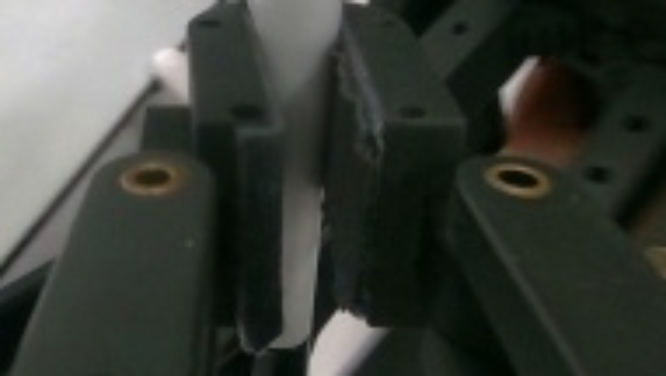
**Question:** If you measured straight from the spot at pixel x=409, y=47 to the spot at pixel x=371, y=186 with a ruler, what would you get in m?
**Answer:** 0.023

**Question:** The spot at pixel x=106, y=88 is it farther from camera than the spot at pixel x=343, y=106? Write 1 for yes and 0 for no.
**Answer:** 1

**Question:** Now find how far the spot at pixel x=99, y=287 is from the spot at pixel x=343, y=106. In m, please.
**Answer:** 0.049

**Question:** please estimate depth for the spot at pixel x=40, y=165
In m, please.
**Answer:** 0.205

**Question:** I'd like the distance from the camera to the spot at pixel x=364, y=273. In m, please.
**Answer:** 0.093

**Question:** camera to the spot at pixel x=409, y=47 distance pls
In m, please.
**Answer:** 0.101

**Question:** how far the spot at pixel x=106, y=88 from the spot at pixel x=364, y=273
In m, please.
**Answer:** 0.156

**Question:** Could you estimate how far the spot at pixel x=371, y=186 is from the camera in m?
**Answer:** 0.088

